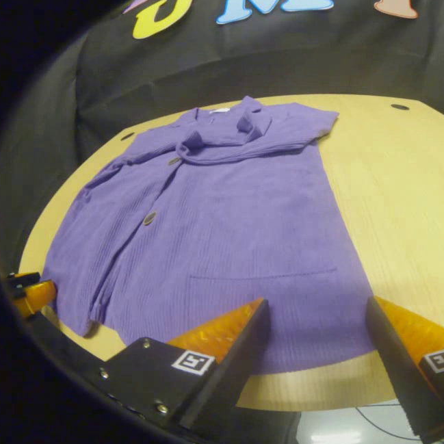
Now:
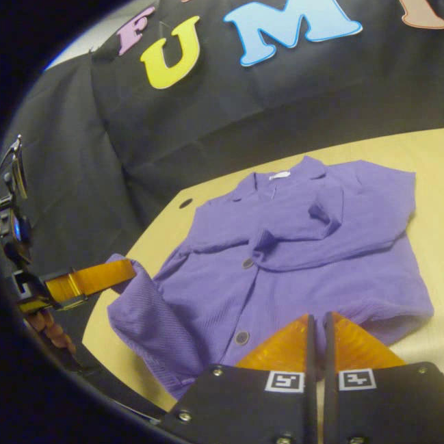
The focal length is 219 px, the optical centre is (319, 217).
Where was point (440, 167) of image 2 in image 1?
[364, 116]
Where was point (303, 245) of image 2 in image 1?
[226, 148]
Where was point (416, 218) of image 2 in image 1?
[330, 138]
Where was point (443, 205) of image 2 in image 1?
[358, 135]
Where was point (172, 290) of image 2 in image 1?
[99, 194]
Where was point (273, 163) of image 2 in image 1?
[217, 105]
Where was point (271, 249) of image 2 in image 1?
[198, 151]
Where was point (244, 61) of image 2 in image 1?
[220, 20]
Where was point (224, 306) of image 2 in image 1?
[144, 192]
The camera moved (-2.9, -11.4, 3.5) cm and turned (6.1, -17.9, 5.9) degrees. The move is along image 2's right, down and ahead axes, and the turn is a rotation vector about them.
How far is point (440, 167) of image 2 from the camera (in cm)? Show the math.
Same point in image 1: (364, 116)
Lens distortion: too large to triangulate
Depth by eye ≈ 36.7 cm
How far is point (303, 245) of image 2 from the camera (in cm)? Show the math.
Same point in image 1: (226, 148)
Lens distortion: too large to triangulate
Depth by eye ≈ 28.9 cm
